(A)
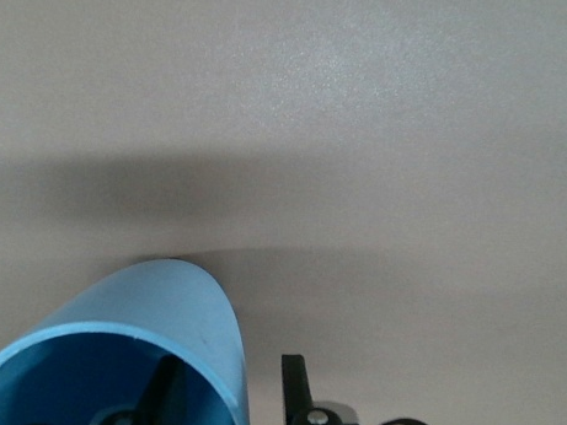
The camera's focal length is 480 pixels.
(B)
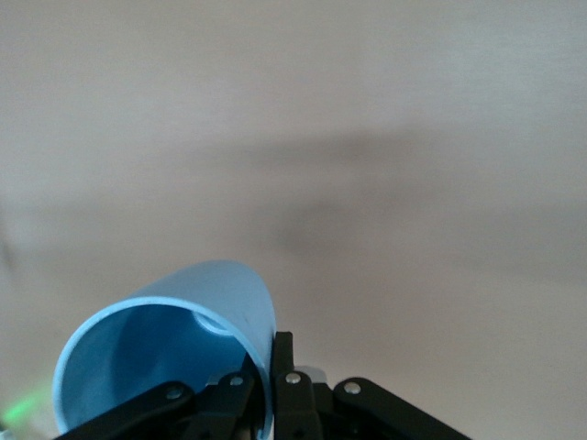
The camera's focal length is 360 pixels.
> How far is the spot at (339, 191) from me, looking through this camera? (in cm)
38.7 cm
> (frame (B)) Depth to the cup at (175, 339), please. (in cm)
20.0 cm
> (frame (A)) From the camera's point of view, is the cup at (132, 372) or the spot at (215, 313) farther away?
the cup at (132, 372)
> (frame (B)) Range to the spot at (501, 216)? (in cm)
33.7 cm
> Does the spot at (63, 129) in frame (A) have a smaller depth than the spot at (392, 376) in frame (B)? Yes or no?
yes
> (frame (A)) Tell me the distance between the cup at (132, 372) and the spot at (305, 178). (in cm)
11.8 cm
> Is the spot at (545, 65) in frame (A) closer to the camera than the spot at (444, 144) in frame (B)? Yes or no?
yes
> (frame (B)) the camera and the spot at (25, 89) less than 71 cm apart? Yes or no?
yes
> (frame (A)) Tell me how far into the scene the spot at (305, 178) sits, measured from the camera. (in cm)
21.2 cm
